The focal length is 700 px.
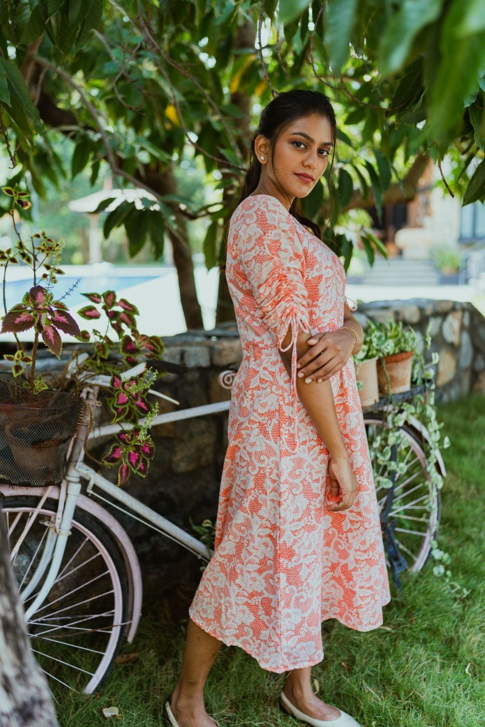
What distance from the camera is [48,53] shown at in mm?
3088

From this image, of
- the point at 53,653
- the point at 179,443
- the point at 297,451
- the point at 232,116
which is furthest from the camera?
the point at 232,116

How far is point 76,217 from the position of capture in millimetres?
28938

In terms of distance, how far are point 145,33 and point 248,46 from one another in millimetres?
1554

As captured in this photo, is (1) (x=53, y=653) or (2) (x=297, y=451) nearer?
(2) (x=297, y=451)

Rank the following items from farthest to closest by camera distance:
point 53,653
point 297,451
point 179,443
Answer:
point 179,443
point 53,653
point 297,451

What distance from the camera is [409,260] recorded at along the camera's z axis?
19.8 m

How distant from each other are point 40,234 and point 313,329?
0.77 metres

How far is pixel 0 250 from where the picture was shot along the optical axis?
1.72m

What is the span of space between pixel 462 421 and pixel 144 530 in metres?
2.42

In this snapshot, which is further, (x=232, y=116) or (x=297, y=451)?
(x=232, y=116)

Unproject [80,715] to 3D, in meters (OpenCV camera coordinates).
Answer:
(-0.44, 0.97, 1.92)

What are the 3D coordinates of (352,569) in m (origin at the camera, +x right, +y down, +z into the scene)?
(0.29, 0.54, 1.85)

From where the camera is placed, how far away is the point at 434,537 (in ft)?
8.77

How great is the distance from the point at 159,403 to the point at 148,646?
0.81m

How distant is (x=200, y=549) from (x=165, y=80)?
6.80 feet

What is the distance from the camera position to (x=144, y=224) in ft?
8.70

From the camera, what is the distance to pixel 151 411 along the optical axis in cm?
188

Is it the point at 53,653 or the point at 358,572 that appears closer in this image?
the point at 358,572

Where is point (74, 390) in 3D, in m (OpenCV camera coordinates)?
(-0.44, 0.07, 1.83)

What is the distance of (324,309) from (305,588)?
68 cm

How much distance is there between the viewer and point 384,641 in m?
2.31

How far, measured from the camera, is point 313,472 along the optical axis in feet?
5.58
